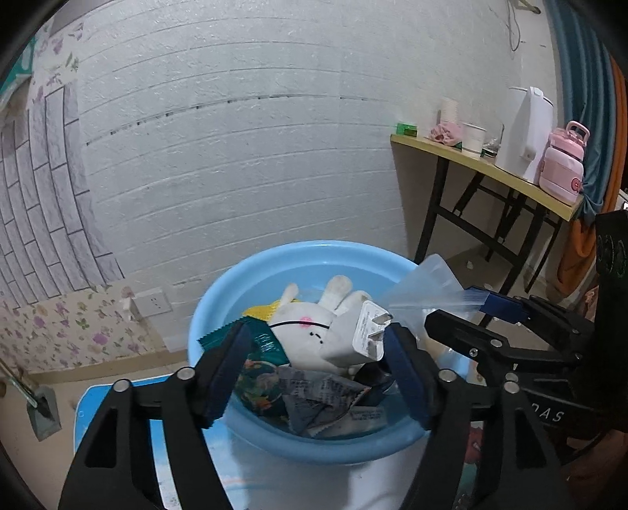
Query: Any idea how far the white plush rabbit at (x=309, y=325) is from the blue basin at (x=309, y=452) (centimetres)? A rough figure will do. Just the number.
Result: 10
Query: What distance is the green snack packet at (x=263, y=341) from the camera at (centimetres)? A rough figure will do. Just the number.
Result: 16
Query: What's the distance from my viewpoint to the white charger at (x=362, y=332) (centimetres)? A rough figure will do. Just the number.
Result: 15
